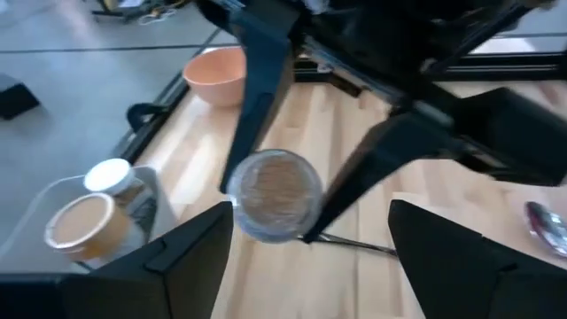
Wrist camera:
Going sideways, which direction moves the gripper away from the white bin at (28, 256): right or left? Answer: right
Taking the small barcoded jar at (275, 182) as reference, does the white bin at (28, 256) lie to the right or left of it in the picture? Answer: left
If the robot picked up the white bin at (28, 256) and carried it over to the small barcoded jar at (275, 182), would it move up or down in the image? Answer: up
